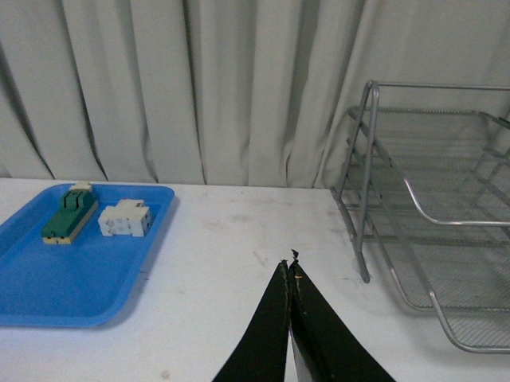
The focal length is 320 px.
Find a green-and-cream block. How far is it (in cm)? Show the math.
Location: (68, 219)
Endpoints: (50, 243), (90, 187)
Size in pixels = √((90 - 50)² + (243 - 187)²) = 69 px
Actual size ≈ 12.6 cm
Distance = focal length × actual size / size in pixels = 320 × 12.6 / 69 = 58.4 cm
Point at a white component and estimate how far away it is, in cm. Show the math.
Location: (123, 220)
Endpoints: (100, 217), (151, 218)
Size in pixels = √((151 - 100)² + (218 - 217)²) = 51 px
Actual size ≈ 8.5 cm
Distance = focal length × actual size / size in pixels = 320 × 8.5 / 51 = 53.3 cm
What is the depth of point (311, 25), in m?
0.528
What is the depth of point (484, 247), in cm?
55.9
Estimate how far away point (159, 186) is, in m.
0.664
